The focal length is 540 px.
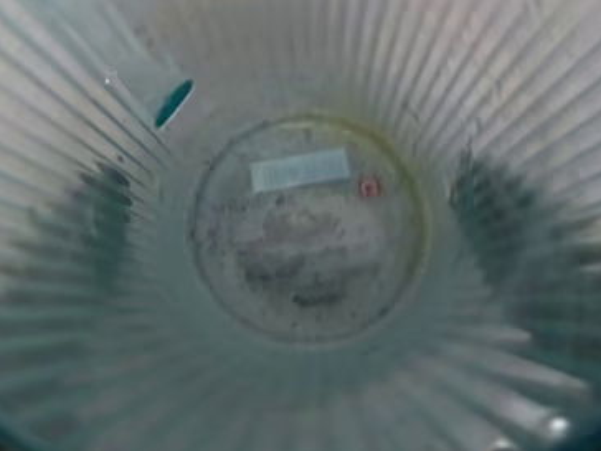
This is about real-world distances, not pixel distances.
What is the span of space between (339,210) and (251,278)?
0.105 ft

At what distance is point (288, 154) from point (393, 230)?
0.124 ft

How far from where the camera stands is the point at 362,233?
0.509 ft

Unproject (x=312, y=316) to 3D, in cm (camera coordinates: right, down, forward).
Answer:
(0.3, 2.5, 15.1)

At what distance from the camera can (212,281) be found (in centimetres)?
15.3

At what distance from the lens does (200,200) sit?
156 millimetres

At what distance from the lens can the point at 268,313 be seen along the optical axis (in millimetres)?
151

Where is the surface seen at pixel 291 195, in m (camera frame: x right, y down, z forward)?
(-0.003, -0.009, 0.157)

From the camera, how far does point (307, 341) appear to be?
0.15 meters

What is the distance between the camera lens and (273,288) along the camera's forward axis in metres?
0.15

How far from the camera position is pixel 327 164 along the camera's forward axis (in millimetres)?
159

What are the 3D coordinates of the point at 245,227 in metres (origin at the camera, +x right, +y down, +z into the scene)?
(-0.016, 0.000, 0.156)

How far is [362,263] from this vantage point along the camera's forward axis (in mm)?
154

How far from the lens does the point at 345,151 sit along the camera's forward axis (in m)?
0.16
